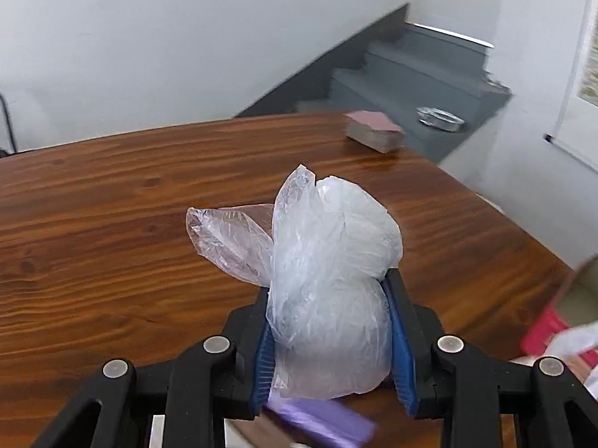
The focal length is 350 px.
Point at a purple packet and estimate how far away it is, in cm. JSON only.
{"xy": [318, 422], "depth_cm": 19.1}
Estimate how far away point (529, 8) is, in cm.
111.9
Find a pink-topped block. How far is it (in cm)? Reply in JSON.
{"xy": [374, 131], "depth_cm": 61.8}
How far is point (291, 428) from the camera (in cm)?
20.1
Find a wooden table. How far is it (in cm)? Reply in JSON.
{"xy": [83, 243], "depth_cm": 32.8}
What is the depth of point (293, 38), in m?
1.741
